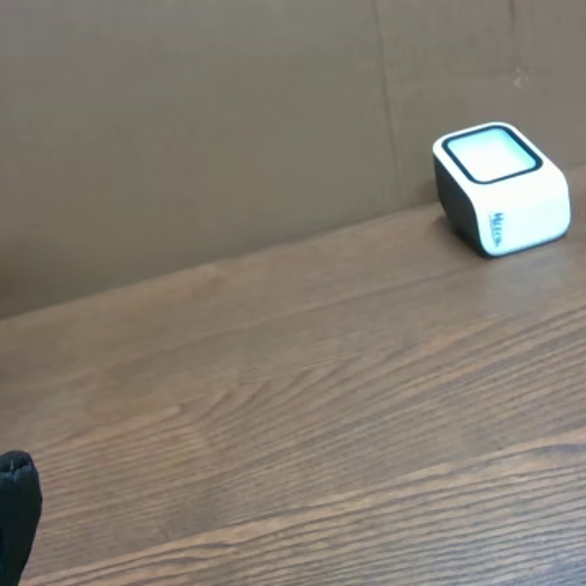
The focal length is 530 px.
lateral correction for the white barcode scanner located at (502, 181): right
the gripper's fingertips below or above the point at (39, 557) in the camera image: above
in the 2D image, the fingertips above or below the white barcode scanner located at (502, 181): below
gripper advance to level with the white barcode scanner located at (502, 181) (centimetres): 40.3
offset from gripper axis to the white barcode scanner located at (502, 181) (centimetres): right by 17.6, then down by 4.6
